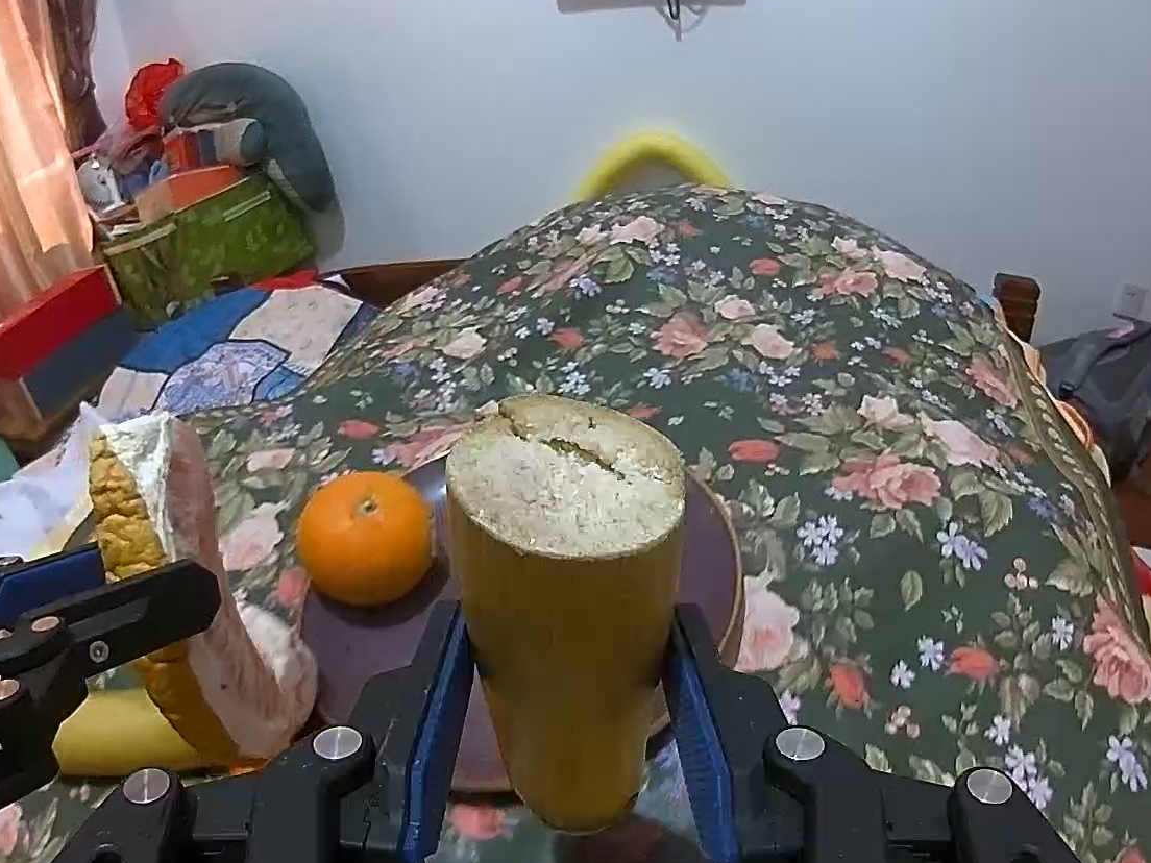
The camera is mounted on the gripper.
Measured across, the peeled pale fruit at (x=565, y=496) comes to 1.2 inches.
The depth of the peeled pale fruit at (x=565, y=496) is 3.4 inches.
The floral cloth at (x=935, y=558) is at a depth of 10.2 inches.
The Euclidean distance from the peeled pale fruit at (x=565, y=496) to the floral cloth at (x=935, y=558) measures 9.7 inches.
